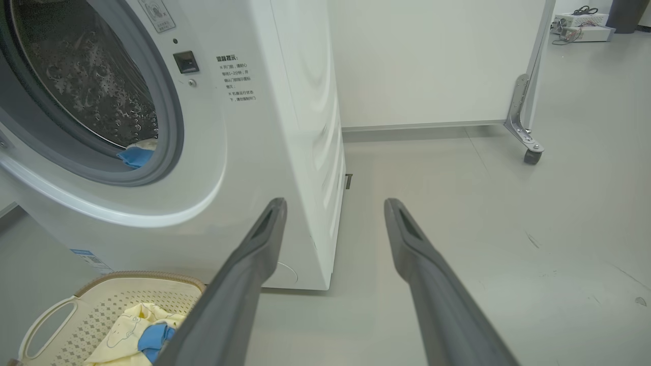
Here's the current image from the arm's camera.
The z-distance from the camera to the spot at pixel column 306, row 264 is 409 millimetres.
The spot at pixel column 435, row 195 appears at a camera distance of 665 millimetres.
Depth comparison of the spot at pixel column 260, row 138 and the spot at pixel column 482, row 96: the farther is the spot at pixel column 482, row 96.
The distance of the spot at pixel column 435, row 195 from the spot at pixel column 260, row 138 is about 547 millimetres.
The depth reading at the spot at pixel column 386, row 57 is 721 millimetres.
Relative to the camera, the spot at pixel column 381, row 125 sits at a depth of 855 millimetres.
